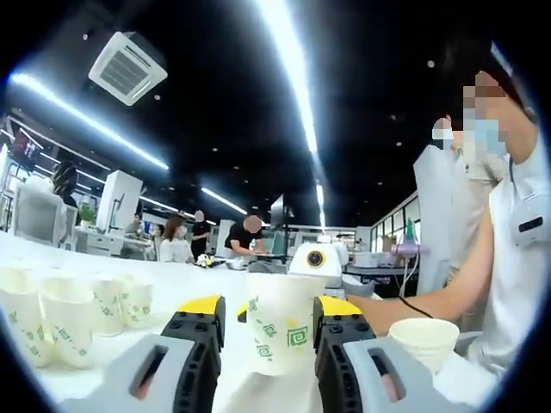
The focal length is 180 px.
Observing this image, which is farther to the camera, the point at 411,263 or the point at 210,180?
the point at 210,180

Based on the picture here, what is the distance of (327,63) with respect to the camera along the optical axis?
134.2cm

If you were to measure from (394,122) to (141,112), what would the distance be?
12.559ft

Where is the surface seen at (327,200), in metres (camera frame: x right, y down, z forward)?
(1.547, -0.442, 5.006)

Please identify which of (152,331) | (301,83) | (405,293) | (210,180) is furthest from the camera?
(210,180)

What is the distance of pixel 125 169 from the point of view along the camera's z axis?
12.797 feet

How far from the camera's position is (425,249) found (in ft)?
6.698

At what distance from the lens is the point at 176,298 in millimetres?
394

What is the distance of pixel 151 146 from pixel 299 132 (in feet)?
9.476

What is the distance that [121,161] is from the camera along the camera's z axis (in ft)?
11.220

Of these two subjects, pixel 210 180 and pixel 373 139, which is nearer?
pixel 373 139

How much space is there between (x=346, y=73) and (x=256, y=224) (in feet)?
7.325

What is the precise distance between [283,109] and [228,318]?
2435 millimetres

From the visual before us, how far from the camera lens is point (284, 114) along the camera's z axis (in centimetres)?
223.6

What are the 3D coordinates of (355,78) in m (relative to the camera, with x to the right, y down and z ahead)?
(0.918, -1.529, 1.453)

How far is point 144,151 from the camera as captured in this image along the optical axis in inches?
118.62

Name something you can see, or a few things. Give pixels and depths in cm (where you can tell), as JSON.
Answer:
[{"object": "person", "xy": [509, 258]}, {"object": "table", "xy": [172, 289], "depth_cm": 46.9}]

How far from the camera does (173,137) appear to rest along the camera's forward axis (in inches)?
106.40
